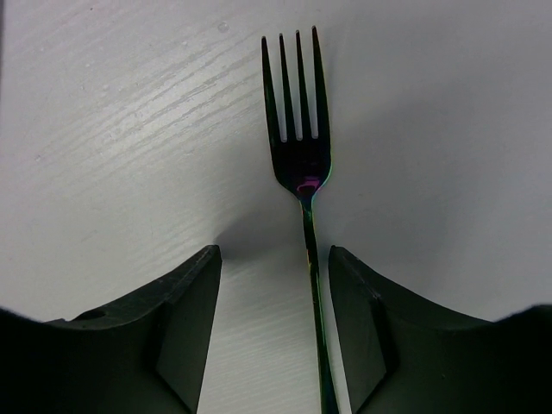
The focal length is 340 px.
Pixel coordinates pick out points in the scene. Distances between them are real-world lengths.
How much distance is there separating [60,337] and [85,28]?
119 mm

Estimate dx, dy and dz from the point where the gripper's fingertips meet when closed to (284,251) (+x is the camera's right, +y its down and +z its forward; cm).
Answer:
(0.5, -0.1, -0.1)

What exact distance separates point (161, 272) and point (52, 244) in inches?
2.01

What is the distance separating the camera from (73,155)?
5.42 inches

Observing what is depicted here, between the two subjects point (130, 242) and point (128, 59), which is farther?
point (130, 242)

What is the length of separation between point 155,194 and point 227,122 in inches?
1.71

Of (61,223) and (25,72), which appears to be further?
(61,223)

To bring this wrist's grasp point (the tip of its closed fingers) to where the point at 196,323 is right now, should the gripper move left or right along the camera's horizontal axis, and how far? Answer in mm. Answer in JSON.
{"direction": "left", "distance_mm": 25}

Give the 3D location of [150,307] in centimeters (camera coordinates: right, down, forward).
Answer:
(-2.9, 2.4, 8.0)

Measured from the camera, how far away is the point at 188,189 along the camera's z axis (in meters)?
0.140

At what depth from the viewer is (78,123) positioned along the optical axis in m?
0.133

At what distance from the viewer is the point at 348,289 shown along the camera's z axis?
4.36 inches

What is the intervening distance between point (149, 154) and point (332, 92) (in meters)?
0.075

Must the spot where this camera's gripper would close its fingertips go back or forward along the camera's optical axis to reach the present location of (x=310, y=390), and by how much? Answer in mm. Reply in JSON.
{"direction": "forward", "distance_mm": 26}

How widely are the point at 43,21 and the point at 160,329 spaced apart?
0.119 meters

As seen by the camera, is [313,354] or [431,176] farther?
[313,354]

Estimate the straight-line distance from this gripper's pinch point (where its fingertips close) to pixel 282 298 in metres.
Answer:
0.024

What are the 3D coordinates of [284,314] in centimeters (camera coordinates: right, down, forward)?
(0.5, 5.1, 15.9)

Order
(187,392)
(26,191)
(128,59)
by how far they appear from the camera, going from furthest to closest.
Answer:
(26,191), (128,59), (187,392)

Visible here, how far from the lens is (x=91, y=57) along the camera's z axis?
0.124m

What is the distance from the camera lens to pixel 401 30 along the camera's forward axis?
0.382ft

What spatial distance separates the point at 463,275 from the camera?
0.484ft

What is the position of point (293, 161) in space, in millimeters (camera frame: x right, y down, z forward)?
(8, -17, 131)

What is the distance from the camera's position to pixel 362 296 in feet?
0.298

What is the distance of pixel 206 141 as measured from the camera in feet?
0.437

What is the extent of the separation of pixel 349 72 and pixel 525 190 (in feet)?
0.277

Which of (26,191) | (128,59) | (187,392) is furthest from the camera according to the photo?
(26,191)
